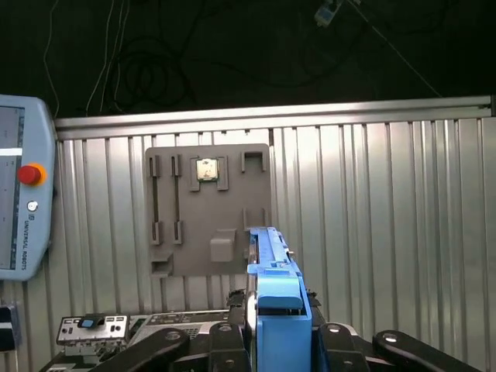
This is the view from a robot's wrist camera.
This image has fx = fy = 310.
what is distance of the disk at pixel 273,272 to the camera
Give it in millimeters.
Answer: About 134 mm.
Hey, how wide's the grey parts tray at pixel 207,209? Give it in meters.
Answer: About 0.206 m.
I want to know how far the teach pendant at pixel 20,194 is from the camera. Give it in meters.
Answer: About 0.481 m.
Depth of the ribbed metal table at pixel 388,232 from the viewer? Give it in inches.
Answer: About 20.6 in.
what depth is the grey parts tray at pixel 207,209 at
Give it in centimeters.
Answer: About 51.4 cm.
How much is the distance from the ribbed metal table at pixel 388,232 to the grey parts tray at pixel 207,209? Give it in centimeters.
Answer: About 31.2 cm.
